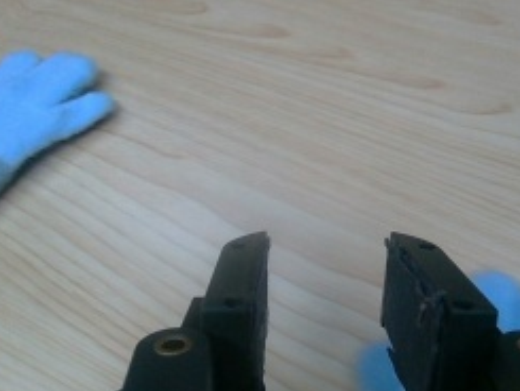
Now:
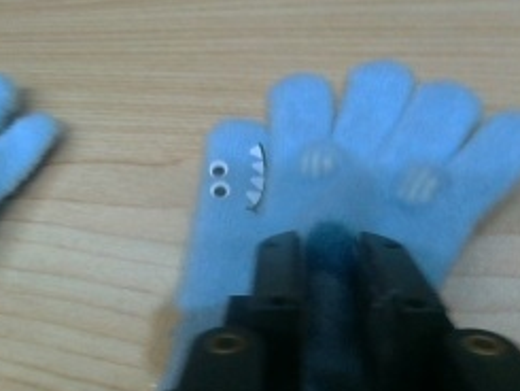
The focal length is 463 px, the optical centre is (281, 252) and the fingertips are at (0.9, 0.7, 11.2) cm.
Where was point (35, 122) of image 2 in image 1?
[98, 97]
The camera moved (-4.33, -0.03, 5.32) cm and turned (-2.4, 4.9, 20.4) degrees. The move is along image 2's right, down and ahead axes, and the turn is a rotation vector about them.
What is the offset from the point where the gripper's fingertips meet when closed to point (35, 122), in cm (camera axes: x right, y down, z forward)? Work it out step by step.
Same point in image 1: (98, 97)
Lens distortion: small
With the camera's turn undone = (98, 97) rotated by (2.4, -4.9, -20.4) degrees = (-1, 154)
Shift in x = -1 − 35 = -36 px
Pixels from centre = -1 − 281 = -282 px
Depth = (focal length × move right − pixels from centre × move ahead) ÷ shift = (463 × (-4.33) − (-282) × 5.32) ÷ (-36) = (-2004.79 − (-1500.24)) ÷ (-36) = -504.55 ÷ (-36) = 14.0 cm
Right of the camera = (x − centre x) × depth ÷ focal length = (35 − 281) × 14.0 ÷ 463 = -7.4 cm
Down from the camera = (y − centre y) × depth ÷ focal length = (122 − 252) × 14.0 ÷ 463 = -3.9 cm
From the fingertips = (right, down, depth) − fingertips = (-7.4, -3.9, 14.0) − (0.9, 0.7, 11.2) = (-8.3, -4.6, 2.8) cm
Is that point where the fingertips would close? no
